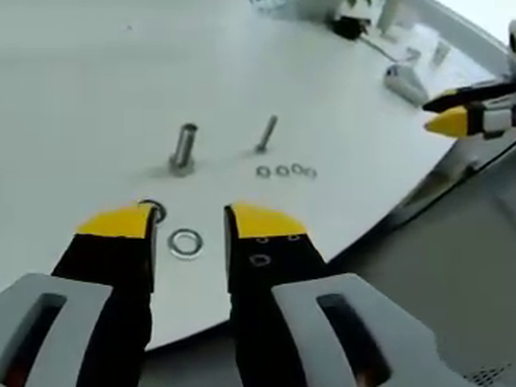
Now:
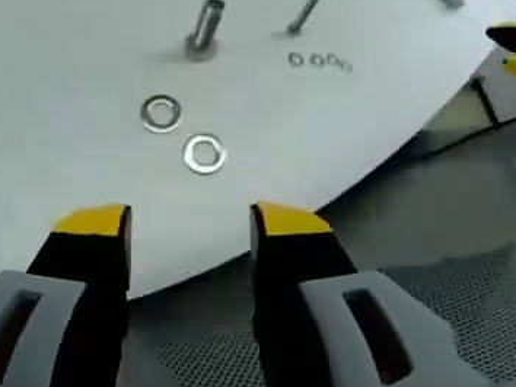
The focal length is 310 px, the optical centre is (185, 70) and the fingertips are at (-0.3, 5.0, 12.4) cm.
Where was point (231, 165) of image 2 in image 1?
[209, 253]
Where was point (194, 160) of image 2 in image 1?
[177, 249]
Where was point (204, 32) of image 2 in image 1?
[183, 152]
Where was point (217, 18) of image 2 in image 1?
[192, 138]
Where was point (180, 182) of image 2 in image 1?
[166, 265]
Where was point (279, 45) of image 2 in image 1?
[248, 161]
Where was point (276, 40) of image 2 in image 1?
[245, 156]
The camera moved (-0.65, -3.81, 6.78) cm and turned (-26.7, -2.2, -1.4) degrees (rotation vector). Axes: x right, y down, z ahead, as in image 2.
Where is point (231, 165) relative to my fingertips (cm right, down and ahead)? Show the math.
Match in image 1: (209, 253)
Lens distortion: too large to triangulate
Depth ~ 25.4 cm
Right of the camera ~ 3.8 cm
Down from the camera ~ 8.1 cm
From the fingertips = (right, down, depth) - fingertips = (3.8, 8.1, 25.4) - (-0.3, 5.0, 12.4) = (4.1, 3.1, 13.0) cm
Would closing now pinch that exact spot? no
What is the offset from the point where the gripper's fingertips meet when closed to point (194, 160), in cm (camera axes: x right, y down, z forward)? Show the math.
Match in image 1: (177, 249)
Lens distortion: too large to triangulate
Depth ~ 25.1 cm
Right of the camera ~ 0.7 cm
Down from the camera ~ 7.5 cm
From the fingertips = (right, down, depth) - fingertips = (0.7, 7.5, 25.1) - (-0.3, 5.0, 12.4) = (1.0, 2.5, 12.7) cm
Would closing now pinch that exact spot? no
